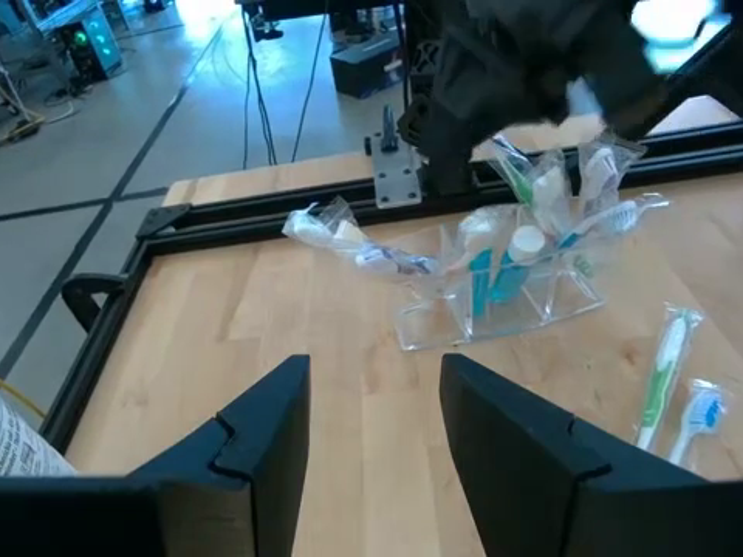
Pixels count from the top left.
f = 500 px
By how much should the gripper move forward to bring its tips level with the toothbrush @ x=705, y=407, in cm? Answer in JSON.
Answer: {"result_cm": 18.0}
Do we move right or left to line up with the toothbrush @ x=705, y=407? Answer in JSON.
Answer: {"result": "right"}
